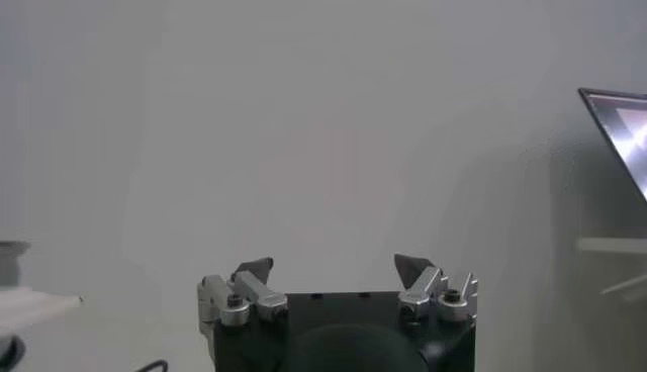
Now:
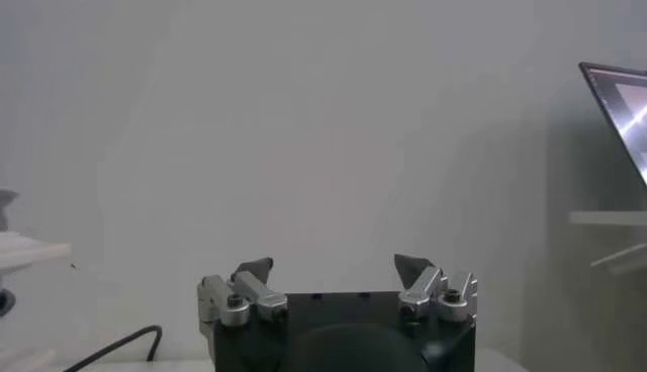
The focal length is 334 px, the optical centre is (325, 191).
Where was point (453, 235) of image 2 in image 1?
[459, 262]
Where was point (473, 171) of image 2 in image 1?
[477, 198]
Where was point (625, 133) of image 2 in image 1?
[627, 157]
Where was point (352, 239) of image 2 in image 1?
[357, 268]
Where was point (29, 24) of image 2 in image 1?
[46, 67]
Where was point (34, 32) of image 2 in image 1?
[50, 74]
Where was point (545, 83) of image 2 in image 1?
[545, 109]
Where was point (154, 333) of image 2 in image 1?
[160, 367]
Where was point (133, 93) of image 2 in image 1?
[142, 129]
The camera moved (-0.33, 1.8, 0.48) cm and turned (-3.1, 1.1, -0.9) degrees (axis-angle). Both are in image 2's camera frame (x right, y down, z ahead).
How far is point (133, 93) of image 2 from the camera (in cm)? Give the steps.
Same point in image 1: (142, 129)
Lens distortion: small
Corrected for the turn = (142, 129) rotated by (3.1, -1.1, 0.9) degrees = (132, 106)
Parallax in y = 106 − 93 = 13 px
Pixels from centre = 106 − 191 = -85 px
Depth = (focal length × move down − pixels from centre × move ahead) / parallax = (334 × 1.8 − (-85) × 0.48) / 13 = (601.2 − (-40.8)) / 13 = 642 / 13 = 49.4 cm
